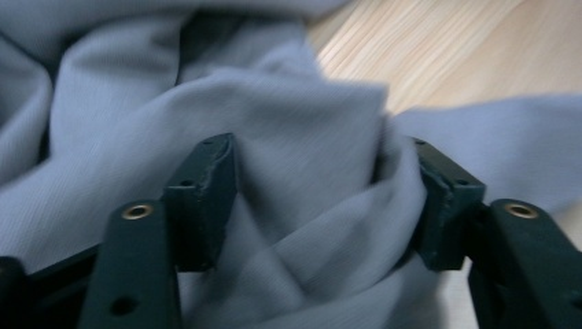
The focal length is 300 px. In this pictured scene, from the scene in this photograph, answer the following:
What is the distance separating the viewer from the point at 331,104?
0.339 feet

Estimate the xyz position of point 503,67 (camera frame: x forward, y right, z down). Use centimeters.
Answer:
(14.8, 10.6, -4.9)

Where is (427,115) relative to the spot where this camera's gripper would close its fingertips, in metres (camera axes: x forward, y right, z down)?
(0.007, 0.044, -0.021)

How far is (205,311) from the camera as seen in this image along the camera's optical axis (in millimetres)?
85

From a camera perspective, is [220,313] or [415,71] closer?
[220,313]

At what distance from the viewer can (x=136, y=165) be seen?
95mm

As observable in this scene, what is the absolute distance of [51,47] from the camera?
4.65 inches

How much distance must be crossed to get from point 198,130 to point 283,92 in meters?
0.032

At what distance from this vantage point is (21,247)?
0.288ft

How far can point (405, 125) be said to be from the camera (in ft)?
0.374

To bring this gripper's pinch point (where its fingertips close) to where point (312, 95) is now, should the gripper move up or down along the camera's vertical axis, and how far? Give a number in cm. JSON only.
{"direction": "up", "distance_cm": 2.6}

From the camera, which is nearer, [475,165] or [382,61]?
[475,165]

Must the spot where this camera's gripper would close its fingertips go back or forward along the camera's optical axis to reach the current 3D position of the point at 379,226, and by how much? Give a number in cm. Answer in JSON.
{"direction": "back", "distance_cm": 2.5}

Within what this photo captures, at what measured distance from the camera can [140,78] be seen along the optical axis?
0.113 meters

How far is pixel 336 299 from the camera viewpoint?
0.085 m

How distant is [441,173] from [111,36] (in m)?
0.123

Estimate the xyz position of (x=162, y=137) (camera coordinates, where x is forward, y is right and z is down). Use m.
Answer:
(0.098, -0.042, -0.009)

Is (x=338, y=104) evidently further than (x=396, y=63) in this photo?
No

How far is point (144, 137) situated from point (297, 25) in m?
0.094

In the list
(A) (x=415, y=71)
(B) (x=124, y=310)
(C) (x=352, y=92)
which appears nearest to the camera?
(B) (x=124, y=310)

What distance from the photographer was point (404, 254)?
0.088 metres

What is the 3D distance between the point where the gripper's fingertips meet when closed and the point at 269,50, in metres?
0.057

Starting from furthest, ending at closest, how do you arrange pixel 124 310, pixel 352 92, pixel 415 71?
pixel 415 71
pixel 352 92
pixel 124 310

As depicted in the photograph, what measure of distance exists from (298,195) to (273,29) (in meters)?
0.082

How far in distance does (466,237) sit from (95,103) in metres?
0.125

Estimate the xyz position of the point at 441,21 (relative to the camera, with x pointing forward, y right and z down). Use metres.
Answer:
(0.158, 0.080, -0.077)

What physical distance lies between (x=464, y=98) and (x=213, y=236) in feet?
0.435
